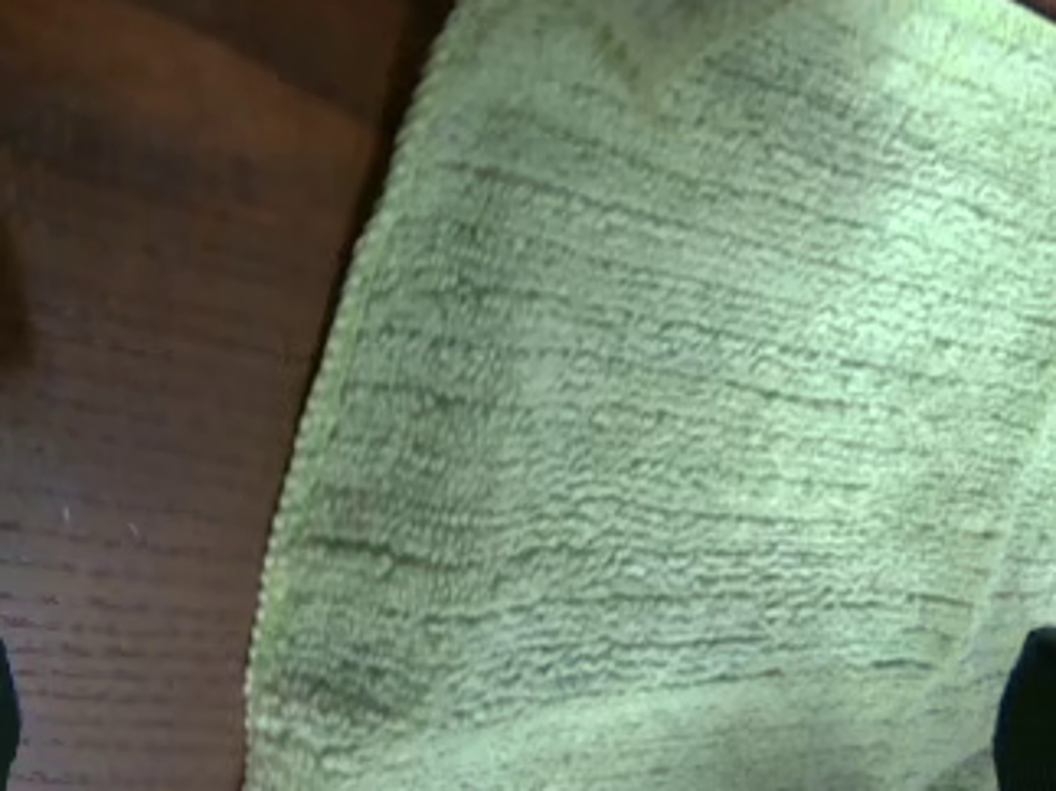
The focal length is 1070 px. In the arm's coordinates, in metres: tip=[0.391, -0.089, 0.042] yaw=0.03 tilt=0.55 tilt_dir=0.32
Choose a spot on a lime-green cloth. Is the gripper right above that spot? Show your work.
Lime-green cloth: pixel (868, 348)
Where the gripper would land: (283, 461)
Error right in the picture ≈ 0.095 m
Error up in the picture ≈ 0.004 m
Picture right, in the arm's axes = (cos(yaw), sin(yaw)) = (cos(0.03), sin(0.03)) = (1.000, 0.030)
Picture up, in the arm's axes = (-sin(yaw), cos(yaw)) = (-0.030, 1.000)
Move = error right × picture right + error up × picture up = 0.095 × (1.000, 0.030) + 0.004 × (-0.030, 1.000) = (0.095, 0.007) m
Goal = tip + move = (0.391, -0.089) + (0.095, 0.007) = (0.486, -0.082) m
Length of the move = √(0.095² + 0.007²) = 0.095 m
Lined up (within 0.02 m)? 0.095 ≥ 0.02, so no
